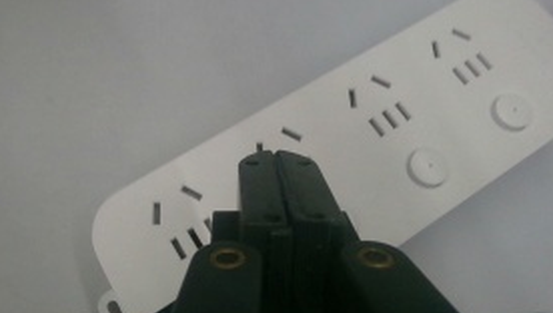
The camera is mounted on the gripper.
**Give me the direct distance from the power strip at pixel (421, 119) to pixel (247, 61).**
82 mm

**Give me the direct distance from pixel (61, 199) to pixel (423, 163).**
143 mm

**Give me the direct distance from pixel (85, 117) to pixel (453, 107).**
152 mm

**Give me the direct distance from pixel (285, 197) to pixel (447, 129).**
106 mm

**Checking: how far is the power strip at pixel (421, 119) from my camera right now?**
171 mm

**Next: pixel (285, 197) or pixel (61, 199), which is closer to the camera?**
Pixel (285, 197)

